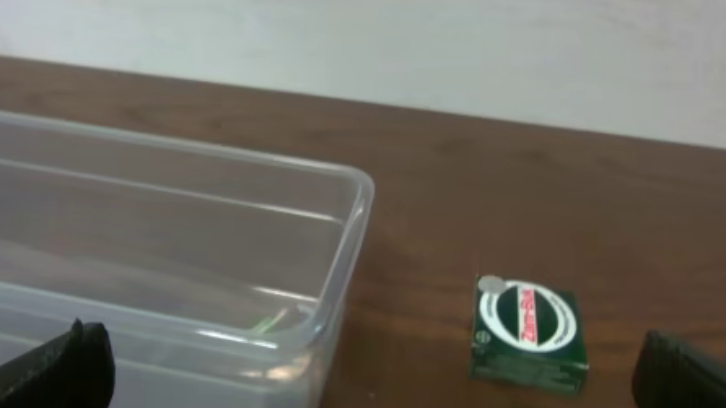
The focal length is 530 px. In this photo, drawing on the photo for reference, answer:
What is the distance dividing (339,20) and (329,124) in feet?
0.378

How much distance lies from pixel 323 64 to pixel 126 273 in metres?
0.336

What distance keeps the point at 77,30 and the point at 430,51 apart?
1.372 ft

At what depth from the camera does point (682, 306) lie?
36.4 centimetres

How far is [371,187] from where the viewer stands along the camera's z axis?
29.2 cm

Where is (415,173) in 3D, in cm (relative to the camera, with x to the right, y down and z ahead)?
(4.9, -2.9, 48.9)

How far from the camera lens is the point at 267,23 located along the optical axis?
22.79 inches

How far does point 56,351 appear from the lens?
0.082 meters

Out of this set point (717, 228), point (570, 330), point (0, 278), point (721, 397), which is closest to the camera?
point (721, 397)

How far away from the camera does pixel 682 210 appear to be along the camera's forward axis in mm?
468

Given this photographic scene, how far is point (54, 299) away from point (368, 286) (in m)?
0.194

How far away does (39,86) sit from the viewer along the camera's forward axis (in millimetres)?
587

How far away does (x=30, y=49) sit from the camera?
2.117ft

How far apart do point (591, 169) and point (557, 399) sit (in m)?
0.291

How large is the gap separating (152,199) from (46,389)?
0.902 ft

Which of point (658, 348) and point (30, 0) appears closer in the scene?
point (658, 348)

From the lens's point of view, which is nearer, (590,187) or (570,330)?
(570,330)

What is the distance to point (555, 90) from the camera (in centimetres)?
56.9

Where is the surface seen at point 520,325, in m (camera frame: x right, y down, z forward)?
(0.089, 0.069, 0.302)

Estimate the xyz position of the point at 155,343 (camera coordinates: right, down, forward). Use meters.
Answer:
(-0.085, 0.057, 0.221)

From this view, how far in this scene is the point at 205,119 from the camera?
551 millimetres

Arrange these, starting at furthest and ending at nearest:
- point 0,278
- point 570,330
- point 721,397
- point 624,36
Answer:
point 624,36
point 0,278
point 570,330
point 721,397
